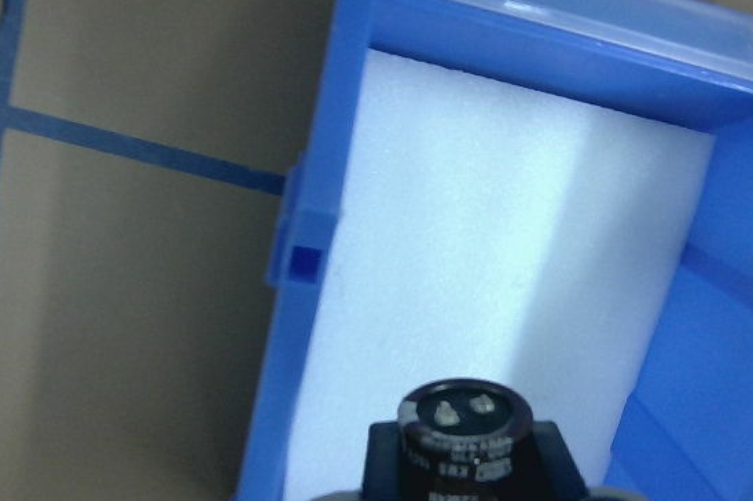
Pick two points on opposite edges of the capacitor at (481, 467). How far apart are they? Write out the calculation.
True span ≈ 2.8 cm
Endpoints: (400, 467), (529, 467)
Span in pixels = 529 - 400 = 129 px
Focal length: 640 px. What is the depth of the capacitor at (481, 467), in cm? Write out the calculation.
Distance = focal length · true span / span in pixels = 640 · 2.8 / 129 = 13.9 cm
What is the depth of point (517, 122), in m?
0.30
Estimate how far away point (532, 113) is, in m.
0.30
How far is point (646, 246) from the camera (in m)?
0.32
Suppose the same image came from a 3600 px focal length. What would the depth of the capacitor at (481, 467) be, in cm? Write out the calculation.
Distance = focal length · true span / span in pixels = 3600 · 2.8 / 129 = 78.1 cm
